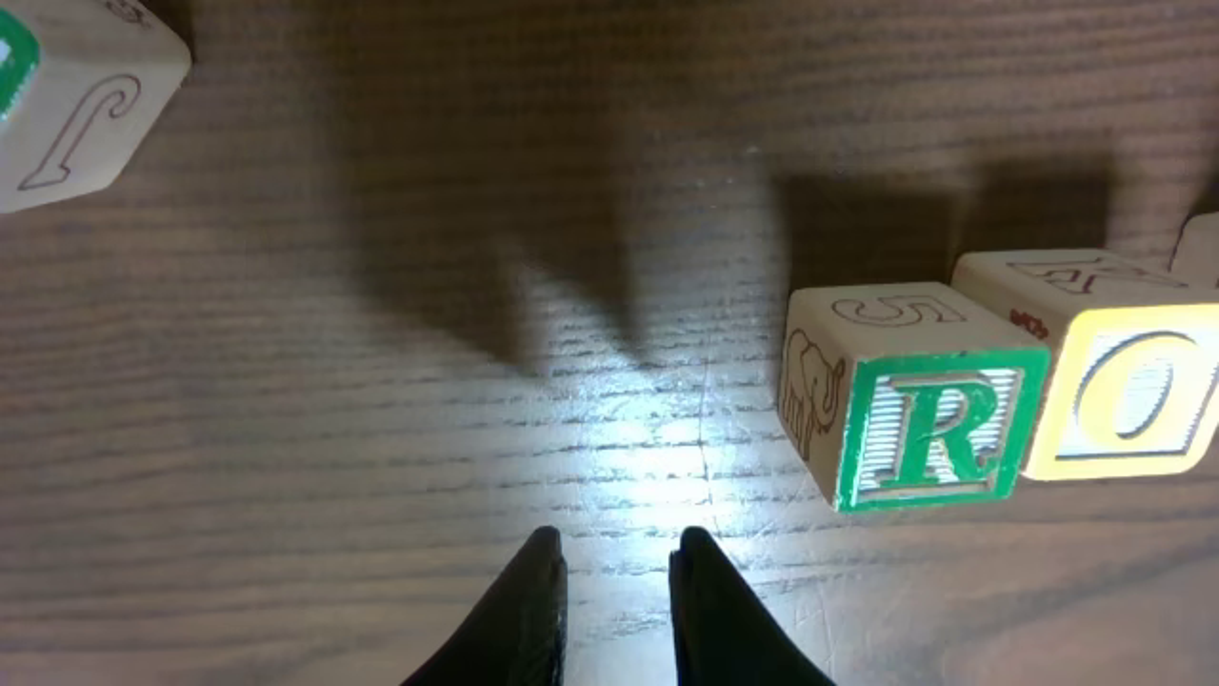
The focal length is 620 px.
Question: Wiping the photo from its right edge toward its left edge, which gets reached sooner, the green-edged block near 941,410 or the yellow cube near 1124,321?
Answer: the yellow cube

Question: Seen from the reverse side of a transparent slide of this photo, which side of the yellow cube near 1124,321 is the green-edged block near 941,410 on: left or right?
Answer: right

